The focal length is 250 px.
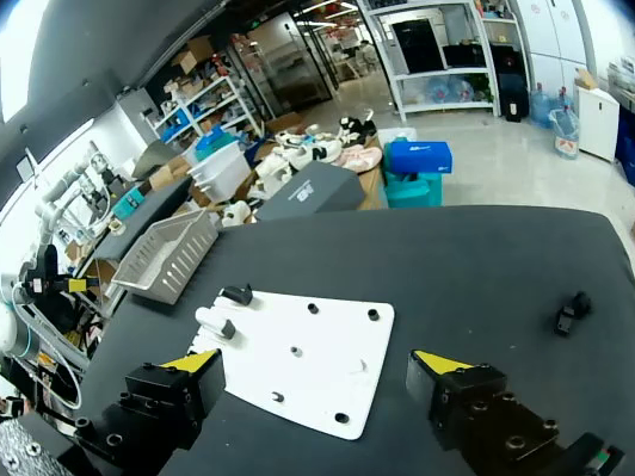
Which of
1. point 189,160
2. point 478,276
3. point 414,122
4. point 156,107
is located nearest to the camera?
point 478,276

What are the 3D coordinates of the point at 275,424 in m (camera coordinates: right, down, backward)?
(-0.048, 0.209, -0.224)

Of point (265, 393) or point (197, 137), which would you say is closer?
point (265, 393)

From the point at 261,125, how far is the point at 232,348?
3.67 metres

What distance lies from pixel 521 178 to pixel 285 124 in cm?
256.6

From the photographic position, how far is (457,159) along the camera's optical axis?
1.78 meters

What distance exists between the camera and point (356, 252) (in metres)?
0.37

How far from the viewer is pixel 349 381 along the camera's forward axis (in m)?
0.23

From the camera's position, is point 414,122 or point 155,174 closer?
point 155,174

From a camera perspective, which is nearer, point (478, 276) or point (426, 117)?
point (478, 276)

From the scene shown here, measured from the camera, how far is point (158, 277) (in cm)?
43.8

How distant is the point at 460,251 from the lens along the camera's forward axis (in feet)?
0.98

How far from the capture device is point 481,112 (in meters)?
2.27

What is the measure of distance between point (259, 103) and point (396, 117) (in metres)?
1.86

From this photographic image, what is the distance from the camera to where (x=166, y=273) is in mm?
459

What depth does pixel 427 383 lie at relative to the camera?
0.08m

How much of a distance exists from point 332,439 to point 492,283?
0.827 feet

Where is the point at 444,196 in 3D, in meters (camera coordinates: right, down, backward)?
(0.854, -0.298, -1.536)

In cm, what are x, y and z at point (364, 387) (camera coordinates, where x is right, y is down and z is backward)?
(4.8, 14.9, -21.8)

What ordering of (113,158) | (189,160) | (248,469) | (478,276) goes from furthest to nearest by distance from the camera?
(113,158)
(189,160)
(478,276)
(248,469)

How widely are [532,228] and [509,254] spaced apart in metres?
0.07

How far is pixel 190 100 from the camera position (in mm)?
3281

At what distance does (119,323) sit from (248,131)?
3.60 meters
